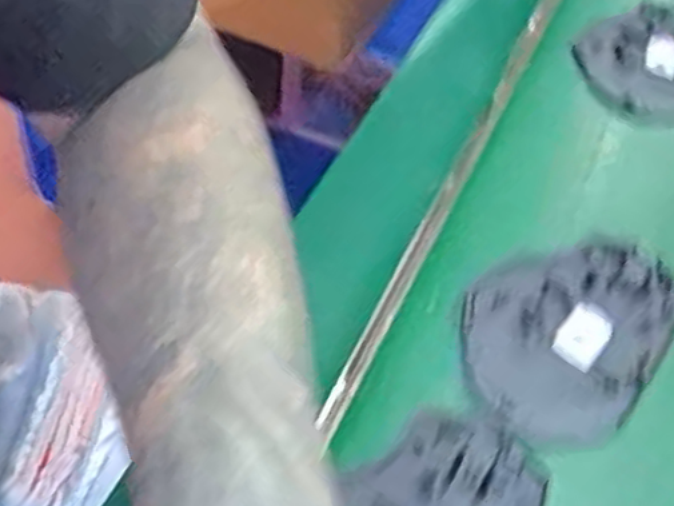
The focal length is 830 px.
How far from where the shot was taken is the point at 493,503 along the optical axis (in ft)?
0.960

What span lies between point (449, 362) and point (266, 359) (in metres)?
0.120

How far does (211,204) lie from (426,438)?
0.118 meters

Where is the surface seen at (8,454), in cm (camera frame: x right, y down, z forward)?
(-17.1, 10.3, 43.3)

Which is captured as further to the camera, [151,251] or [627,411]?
[627,411]

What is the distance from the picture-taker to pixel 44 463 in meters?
0.442

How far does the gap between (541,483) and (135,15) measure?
214mm

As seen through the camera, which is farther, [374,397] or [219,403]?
[374,397]

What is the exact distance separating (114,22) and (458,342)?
182 millimetres

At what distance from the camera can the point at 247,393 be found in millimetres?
222

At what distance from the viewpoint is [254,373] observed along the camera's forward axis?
22.7cm

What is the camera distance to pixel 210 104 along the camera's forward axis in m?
0.277

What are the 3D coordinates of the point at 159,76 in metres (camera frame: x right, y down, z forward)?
(-0.060, -0.060, 0.272)

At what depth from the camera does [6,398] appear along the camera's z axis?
1.463 ft

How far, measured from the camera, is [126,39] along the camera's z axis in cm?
26.6

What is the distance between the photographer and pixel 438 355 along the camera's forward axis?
335 mm

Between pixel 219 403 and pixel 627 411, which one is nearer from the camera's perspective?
pixel 219 403

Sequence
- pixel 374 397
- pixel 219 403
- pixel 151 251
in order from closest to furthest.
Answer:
1. pixel 219 403
2. pixel 151 251
3. pixel 374 397

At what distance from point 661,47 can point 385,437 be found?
310 mm

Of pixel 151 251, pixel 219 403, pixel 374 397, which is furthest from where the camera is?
pixel 374 397

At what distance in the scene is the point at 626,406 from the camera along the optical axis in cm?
32.8

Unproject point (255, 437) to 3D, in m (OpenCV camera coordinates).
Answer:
(-0.021, 0.047, 0.216)
